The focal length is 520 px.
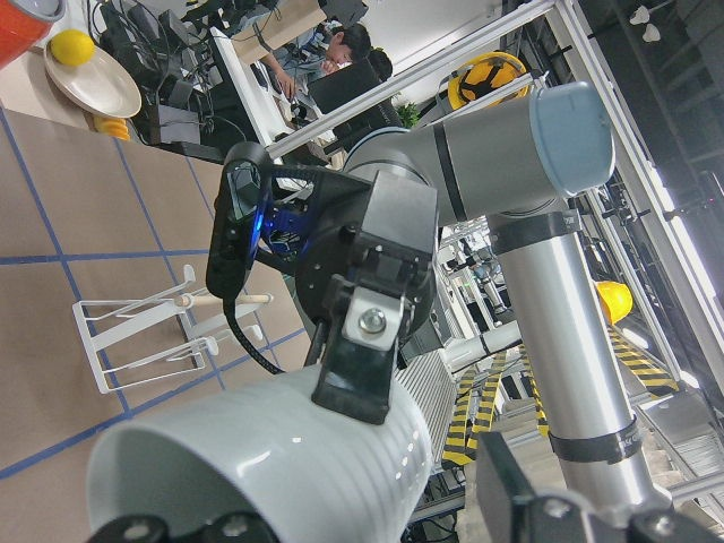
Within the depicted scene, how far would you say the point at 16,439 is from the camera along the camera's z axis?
1.885 ft

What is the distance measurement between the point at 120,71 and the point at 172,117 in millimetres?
141

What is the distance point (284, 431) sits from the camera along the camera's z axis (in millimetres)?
131

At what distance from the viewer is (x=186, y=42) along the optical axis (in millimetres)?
1263

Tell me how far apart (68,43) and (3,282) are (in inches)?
23.16

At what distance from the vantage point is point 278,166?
11.33 inches

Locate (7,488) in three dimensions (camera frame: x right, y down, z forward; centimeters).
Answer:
(-37.4, 22.4, 54.4)

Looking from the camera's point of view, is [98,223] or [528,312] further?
[98,223]

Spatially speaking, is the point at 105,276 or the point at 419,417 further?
the point at 105,276

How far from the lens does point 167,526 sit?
0.11 meters

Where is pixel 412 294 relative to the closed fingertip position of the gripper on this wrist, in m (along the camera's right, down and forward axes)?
(0.004, -0.050, 0.020)

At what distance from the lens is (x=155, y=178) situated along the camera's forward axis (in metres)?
1.05

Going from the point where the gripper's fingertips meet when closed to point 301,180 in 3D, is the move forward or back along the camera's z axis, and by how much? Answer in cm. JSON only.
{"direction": "forward", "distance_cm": 13.4}

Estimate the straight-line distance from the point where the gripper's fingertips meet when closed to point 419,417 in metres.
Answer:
0.01

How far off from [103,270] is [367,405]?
2.549 feet

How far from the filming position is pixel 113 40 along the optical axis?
1144 millimetres

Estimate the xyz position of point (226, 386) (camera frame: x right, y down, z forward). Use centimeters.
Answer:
(-25.9, 21.1, 98.2)

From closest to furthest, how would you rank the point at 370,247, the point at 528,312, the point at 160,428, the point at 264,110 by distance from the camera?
the point at 160,428
the point at 370,247
the point at 528,312
the point at 264,110

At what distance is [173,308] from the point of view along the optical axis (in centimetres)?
67.2

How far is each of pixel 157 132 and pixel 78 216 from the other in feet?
1.39

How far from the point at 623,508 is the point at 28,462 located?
0.61 m

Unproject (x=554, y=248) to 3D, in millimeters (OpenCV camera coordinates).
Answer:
(166, -22, 459)

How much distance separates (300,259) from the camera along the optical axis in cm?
26.4

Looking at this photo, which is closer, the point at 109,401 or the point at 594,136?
the point at 594,136

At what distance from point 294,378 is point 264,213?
0.484 feet

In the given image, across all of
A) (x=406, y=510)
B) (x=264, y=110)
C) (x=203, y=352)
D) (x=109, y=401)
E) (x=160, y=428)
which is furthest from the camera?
(x=264, y=110)

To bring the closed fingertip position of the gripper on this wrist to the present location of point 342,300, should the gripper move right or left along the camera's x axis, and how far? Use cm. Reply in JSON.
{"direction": "left", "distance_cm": 2.0}
